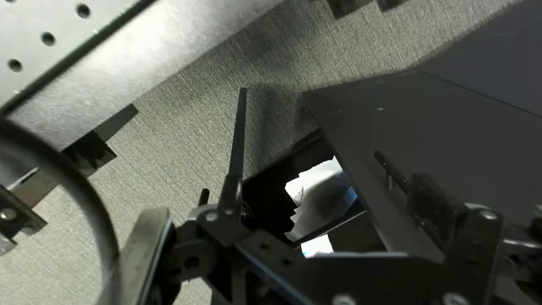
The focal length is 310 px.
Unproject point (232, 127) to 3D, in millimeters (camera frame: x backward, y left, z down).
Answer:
(-1072, 140, -90)

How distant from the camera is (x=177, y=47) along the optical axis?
21.8cm

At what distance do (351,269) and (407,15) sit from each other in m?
1.073

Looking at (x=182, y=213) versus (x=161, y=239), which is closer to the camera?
(x=161, y=239)

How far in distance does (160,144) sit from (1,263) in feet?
2.816

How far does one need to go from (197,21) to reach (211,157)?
924 millimetres

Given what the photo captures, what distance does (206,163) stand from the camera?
3.681 feet

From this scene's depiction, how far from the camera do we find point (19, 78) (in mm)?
208

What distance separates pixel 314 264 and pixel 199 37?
18.5 centimetres

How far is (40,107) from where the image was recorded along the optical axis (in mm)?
228

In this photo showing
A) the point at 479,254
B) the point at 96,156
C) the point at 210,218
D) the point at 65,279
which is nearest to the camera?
the point at 479,254

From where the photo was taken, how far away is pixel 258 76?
100.7 centimetres

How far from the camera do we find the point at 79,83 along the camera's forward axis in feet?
0.731

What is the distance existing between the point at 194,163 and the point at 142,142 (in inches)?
7.38

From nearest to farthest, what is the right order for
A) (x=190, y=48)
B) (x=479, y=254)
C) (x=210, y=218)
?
(x=479, y=254), (x=210, y=218), (x=190, y=48)

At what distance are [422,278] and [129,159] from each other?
1146mm

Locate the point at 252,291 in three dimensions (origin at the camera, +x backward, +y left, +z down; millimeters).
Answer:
(-101, 7, 45)

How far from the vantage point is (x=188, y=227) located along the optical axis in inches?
4.55

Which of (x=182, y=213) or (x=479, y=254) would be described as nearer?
(x=479, y=254)

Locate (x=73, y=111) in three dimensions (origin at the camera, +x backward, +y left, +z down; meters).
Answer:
(-0.232, 0.149, -0.032)

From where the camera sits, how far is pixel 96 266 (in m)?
1.289

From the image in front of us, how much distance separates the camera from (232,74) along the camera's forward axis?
0.997 metres

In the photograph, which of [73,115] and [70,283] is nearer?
[73,115]
